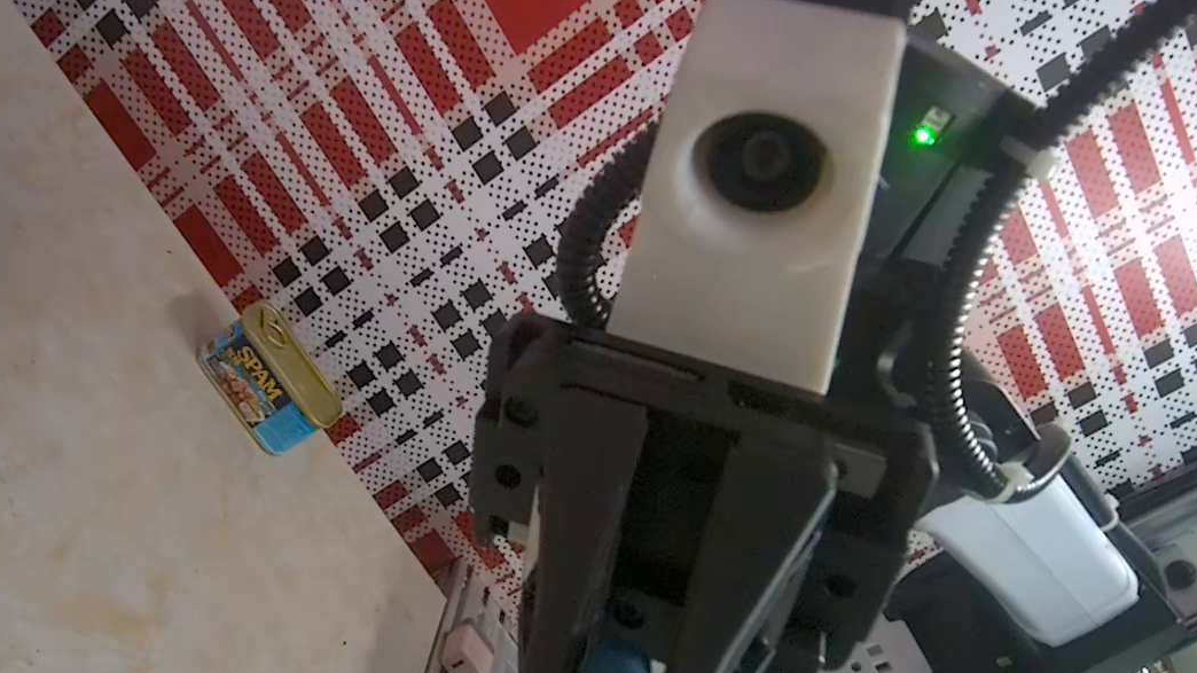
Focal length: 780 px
<question>Can you tell whether the Spam can is broader than 15 cm?</question>
<answer>no</answer>
<question>The Spam can — depth, in centimeters? Number only.</question>
<answer>56.2</answer>
